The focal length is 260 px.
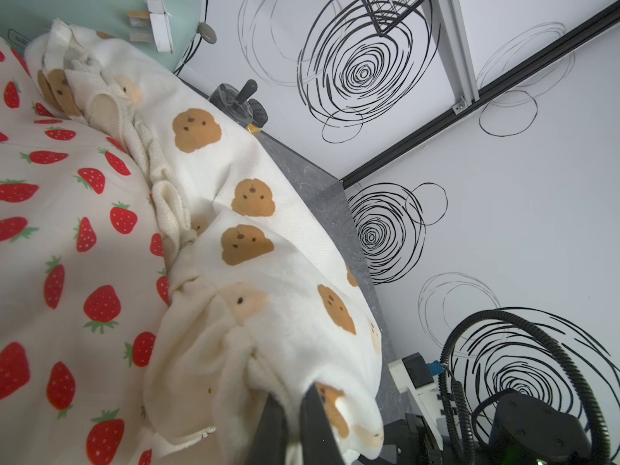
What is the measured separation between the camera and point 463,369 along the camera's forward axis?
677mm

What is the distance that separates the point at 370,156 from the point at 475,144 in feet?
0.941

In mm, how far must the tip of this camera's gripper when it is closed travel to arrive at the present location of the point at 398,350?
777

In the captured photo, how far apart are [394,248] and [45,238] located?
817 millimetres

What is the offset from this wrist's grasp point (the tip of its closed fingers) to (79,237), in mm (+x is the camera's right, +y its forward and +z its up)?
(-116, 35, 49)

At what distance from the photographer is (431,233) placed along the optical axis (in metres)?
0.774

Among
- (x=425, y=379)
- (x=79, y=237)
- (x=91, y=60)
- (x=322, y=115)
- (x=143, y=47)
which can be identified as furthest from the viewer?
(x=322, y=115)

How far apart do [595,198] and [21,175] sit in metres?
0.885

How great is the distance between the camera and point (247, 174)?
0.755ft

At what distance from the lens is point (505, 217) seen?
0.679 meters

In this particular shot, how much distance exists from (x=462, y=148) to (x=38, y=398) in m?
0.900

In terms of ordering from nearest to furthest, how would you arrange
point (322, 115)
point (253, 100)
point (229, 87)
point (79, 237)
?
point (79, 237) → point (229, 87) → point (253, 100) → point (322, 115)

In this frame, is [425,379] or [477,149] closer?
[425,379]

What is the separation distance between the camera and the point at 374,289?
79.9 centimetres

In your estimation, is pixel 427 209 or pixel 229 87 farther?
pixel 427 209

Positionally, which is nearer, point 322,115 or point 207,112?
point 207,112

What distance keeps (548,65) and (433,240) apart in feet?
1.537

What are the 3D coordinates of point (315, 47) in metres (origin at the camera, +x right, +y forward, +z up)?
(0.008, 0.524, 0.346)

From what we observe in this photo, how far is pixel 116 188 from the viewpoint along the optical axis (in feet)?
0.536

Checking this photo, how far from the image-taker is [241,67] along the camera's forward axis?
1.686 feet

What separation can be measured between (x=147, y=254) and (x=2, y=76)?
0.154 meters

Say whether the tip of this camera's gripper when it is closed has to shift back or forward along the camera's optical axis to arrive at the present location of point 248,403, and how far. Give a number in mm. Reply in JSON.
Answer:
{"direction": "back", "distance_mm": 19}

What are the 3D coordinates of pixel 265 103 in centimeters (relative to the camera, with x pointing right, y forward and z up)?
(-10.6, 59.9, 28.1)

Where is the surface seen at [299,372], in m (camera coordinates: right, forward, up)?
(-0.003, 0.079, -0.040)

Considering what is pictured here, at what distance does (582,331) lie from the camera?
56.9cm

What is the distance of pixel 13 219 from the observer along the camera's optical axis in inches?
4.43

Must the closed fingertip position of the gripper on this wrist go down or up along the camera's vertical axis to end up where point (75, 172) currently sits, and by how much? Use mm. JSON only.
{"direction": "up", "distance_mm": 85}
